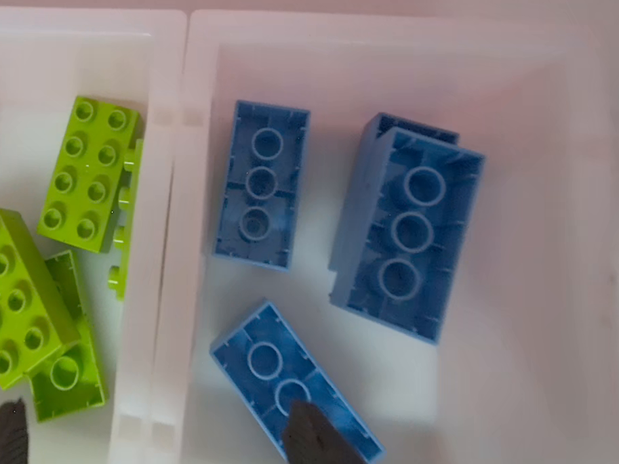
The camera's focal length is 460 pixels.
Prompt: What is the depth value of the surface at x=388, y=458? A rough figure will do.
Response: 22 cm

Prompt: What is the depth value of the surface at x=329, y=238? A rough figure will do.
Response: 22 cm

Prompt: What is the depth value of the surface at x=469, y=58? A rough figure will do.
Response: 16 cm

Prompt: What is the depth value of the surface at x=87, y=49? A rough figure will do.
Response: 14 cm

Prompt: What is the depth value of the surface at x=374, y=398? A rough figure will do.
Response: 22 cm

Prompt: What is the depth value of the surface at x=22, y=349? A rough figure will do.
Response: 16 cm

